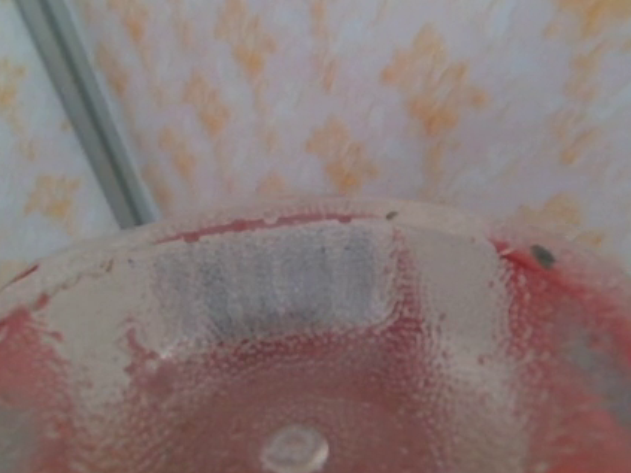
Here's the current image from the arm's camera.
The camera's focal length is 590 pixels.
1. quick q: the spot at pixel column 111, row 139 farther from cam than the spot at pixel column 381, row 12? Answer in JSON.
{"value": true}
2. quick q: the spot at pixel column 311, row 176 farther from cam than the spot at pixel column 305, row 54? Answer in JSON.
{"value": true}
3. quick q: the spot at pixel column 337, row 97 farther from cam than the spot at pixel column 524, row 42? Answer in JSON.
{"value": true}
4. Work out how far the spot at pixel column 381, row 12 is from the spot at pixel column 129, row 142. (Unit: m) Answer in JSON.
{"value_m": 0.397}
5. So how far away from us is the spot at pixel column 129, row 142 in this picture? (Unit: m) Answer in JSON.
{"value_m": 0.604}
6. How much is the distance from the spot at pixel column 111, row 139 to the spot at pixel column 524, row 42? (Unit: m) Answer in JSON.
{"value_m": 0.476}
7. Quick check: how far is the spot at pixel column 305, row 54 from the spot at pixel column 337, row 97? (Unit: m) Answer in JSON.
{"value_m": 0.030}
